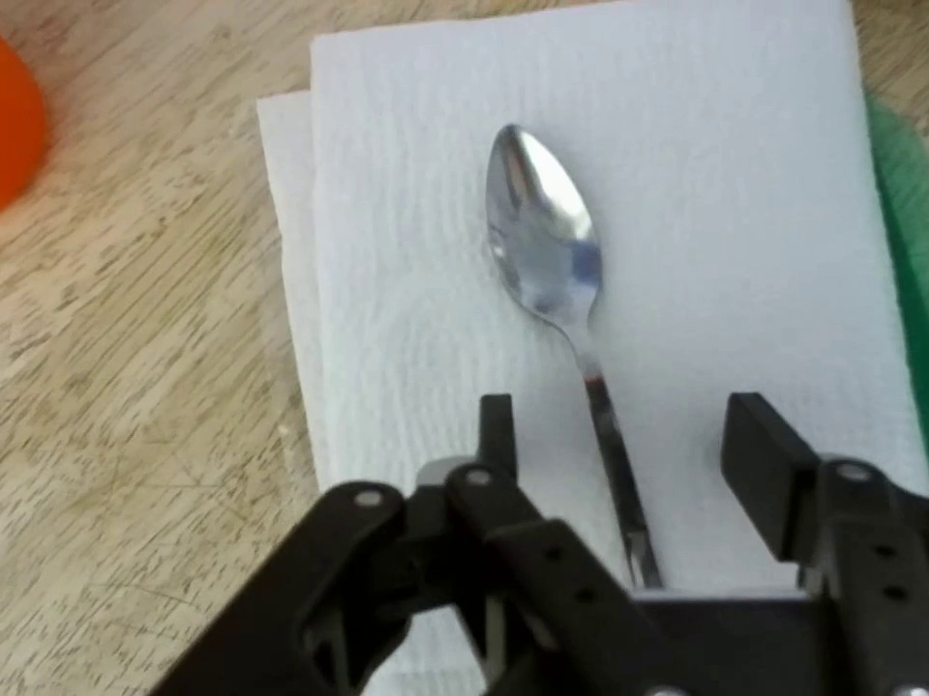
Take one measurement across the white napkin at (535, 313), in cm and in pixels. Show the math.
Real size ≈ 15.4 cm
Opposite edges: (295, 349), (889, 262)
Size in pixels = √((889 - 295)² + (349 - 262)²) = 600 px
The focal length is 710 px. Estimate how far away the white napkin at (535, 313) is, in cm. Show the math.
Distance = focal length · real size / size in pixels = 710 · 15.4 / 600 = 18.2 cm
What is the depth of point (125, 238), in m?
0.198
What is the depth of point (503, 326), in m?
0.181
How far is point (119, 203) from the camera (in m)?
0.199
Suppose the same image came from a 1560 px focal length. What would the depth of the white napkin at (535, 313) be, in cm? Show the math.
Distance = focal length · real size / size in pixels = 1560 · 15.4 / 600 = 40.0 cm
